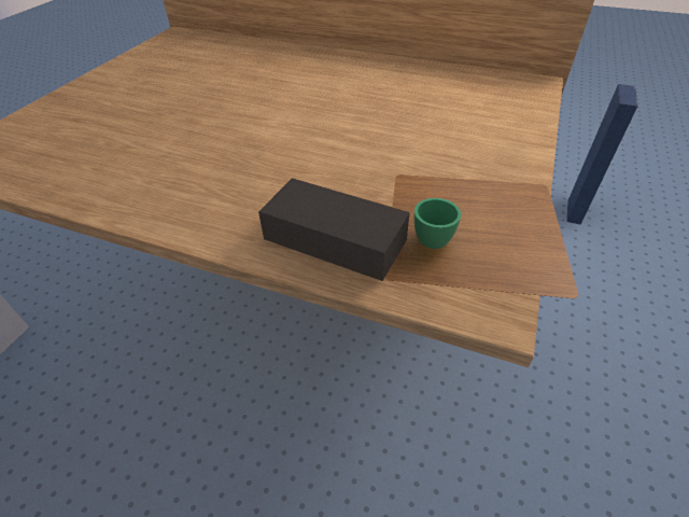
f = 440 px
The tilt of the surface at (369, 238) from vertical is 90°.
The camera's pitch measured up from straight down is 44°.
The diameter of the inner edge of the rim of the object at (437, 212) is 2.4 inches.
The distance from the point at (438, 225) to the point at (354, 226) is 4.9 inches.
